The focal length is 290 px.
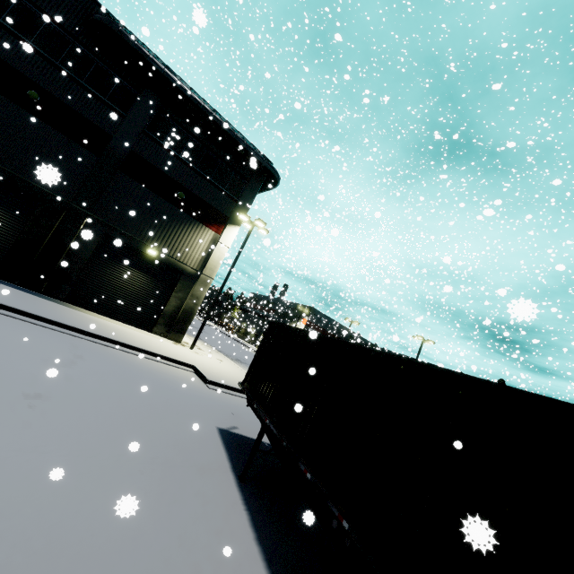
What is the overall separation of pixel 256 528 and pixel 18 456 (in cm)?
393

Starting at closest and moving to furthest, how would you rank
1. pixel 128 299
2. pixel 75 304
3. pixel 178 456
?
pixel 178 456, pixel 75 304, pixel 128 299

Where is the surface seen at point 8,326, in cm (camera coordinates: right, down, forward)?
(-888, 127, 915)

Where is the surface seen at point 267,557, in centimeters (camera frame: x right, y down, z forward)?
(-30, 423, 448)

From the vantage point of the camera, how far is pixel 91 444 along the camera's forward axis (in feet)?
17.3

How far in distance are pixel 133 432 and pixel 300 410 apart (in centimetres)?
476

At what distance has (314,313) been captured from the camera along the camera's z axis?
169ft

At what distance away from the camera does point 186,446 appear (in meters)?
6.77

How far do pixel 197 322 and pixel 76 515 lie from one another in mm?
55241

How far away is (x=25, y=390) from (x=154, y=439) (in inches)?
112

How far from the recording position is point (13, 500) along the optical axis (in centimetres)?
353

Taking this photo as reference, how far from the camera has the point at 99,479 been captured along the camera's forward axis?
14.8 ft

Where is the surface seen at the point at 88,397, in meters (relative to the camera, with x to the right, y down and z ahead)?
(-4.79, 2.67, 6.93)

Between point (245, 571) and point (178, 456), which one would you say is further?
point (178, 456)

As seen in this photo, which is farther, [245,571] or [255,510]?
[255,510]

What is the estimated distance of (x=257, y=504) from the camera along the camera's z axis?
5754mm

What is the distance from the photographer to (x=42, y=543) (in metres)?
3.19

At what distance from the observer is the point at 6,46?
6711mm

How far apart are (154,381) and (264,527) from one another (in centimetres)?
681

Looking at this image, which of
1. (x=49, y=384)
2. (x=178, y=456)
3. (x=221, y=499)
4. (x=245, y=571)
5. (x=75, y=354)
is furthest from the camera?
(x=75, y=354)

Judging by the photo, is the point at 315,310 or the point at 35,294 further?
the point at 315,310

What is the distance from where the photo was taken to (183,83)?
17.0m

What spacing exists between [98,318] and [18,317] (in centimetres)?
506
